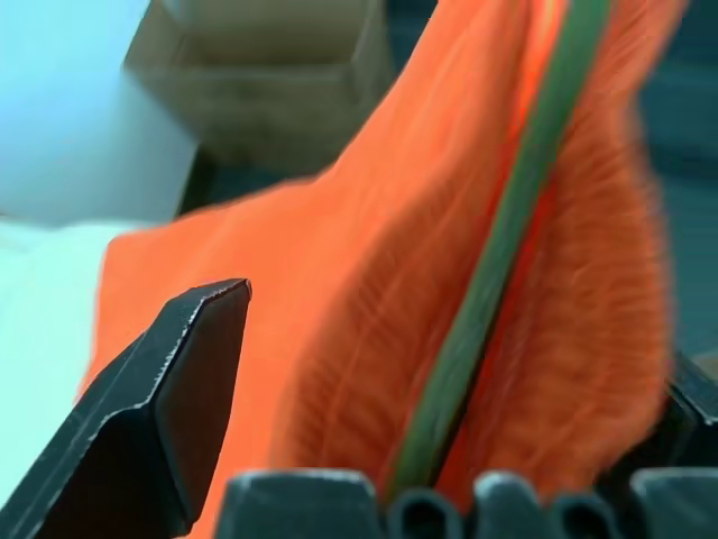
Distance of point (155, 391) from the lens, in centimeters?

It's about 6.1 centimeters away.

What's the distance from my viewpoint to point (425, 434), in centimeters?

Approximately 7.5 centimeters.

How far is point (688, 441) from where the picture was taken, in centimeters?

It's 6.2 centimeters away.

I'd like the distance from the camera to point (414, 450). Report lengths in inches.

The depth is 2.9 inches.

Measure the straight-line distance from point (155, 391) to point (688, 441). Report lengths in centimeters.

That's roughly 7.5 centimeters.

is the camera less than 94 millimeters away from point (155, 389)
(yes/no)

Yes.

